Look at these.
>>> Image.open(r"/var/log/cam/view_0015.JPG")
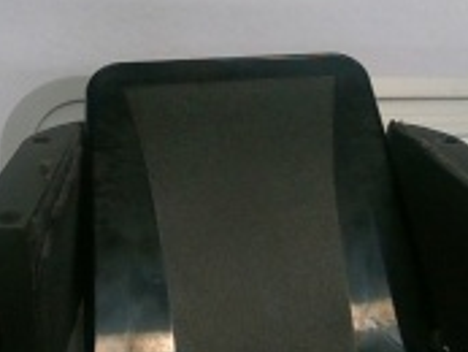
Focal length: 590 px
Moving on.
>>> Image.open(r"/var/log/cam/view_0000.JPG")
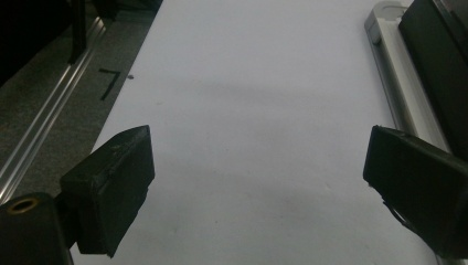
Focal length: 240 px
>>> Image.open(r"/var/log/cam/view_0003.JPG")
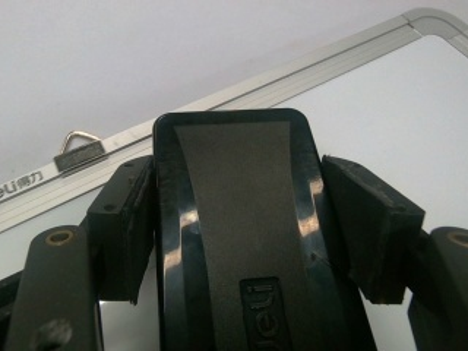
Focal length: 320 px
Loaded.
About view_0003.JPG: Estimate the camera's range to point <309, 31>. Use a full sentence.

From where the picture was taken, point <309, 31> is about 179 mm away.

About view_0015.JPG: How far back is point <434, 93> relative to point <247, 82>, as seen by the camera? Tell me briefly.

The extra depth of point <434, 93> over point <247, 82> is 56 mm.

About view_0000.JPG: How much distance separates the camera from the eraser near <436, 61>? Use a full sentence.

Seen from the camera, the eraser near <436, 61> lies at a depth of 143 mm.

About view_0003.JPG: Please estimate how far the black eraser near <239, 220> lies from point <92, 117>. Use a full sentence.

Between the black eraser near <239, 220> and point <92, 117>, the distance is 94 mm.

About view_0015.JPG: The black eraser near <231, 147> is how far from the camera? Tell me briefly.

The black eraser near <231, 147> sits 91 mm from the camera.

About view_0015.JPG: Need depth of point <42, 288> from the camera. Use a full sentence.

The distance from the camera to point <42, 288> comes out to 71 mm.

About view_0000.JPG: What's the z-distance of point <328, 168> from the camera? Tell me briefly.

Point <328, 168> is at a depth of 131 mm.

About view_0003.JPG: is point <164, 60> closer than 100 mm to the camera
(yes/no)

no

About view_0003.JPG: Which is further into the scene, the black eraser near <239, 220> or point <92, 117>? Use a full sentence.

In terms of distance to the camera, between the black eraser near <239, 220> and point <92, 117> the larger belongs to point <92, 117>.

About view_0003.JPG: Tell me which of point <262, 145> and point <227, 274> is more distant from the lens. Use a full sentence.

In terms of distance to the camera, between point <262, 145> and point <227, 274> the larger belongs to point <262, 145>.

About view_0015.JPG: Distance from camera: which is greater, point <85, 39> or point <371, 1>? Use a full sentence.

Of point <85, 39> and point <371, 1>, the one farther from the camera is point <371, 1>.

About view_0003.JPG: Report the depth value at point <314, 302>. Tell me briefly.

The camera is separated from point <314, 302> by 73 mm.

